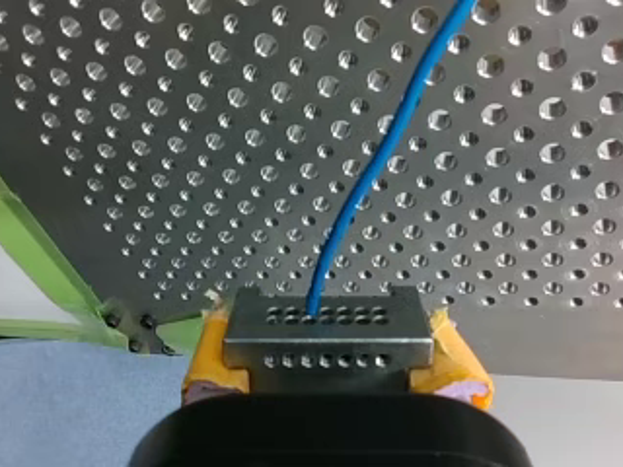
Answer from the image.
the table @ (583,146) depth (from camera) (centimetres) = 22.3
range to pixel (405,160) (centimetres) = 25.0
pixel (236,37) distance to camera (centimetres) = 22.7
proximity winner pixel (22,207) vs pixel (514,121) = pixel (514,121)
pixel (575,438) distance from viewpoint (centimetres) = 38.1
nearer to lens (pixel (476,283) / pixel (267,86)) = pixel (267,86)
